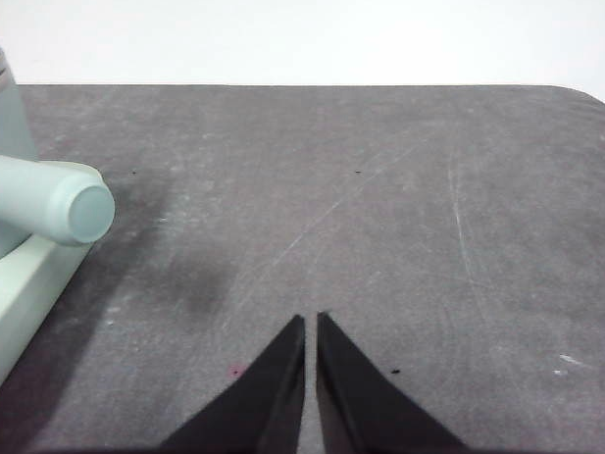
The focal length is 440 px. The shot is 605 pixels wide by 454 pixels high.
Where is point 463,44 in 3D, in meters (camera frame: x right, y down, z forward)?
(0.238, -0.271, 0.653)

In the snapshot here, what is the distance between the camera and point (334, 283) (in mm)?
311

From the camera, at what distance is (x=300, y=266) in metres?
0.327

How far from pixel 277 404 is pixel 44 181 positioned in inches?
5.96

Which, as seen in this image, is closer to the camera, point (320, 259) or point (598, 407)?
point (598, 407)

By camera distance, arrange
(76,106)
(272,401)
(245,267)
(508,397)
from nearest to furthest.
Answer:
(272,401) < (508,397) < (245,267) < (76,106)

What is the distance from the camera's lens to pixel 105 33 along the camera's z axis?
2.113ft

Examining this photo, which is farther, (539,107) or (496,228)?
(539,107)

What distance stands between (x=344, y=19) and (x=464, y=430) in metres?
0.575

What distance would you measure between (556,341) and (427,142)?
29.5 centimetres

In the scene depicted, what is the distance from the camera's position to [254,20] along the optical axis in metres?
0.634

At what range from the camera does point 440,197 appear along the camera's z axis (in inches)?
16.17

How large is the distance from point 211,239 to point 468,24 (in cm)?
52.1

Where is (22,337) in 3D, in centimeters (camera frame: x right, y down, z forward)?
(-14.3, 5.7, 23.0)

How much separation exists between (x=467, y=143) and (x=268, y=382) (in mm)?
487

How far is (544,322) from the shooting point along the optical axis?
0.930 ft

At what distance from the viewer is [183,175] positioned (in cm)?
44.1

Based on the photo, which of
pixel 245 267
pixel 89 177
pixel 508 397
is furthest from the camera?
pixel 245 267

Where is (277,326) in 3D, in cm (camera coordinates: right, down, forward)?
(-1.5, 6.2, 27.8)

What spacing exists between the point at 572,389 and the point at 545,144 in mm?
353

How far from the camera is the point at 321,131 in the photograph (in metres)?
0.537

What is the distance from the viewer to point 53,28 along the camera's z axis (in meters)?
0.639

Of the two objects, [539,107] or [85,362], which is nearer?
[85,362]
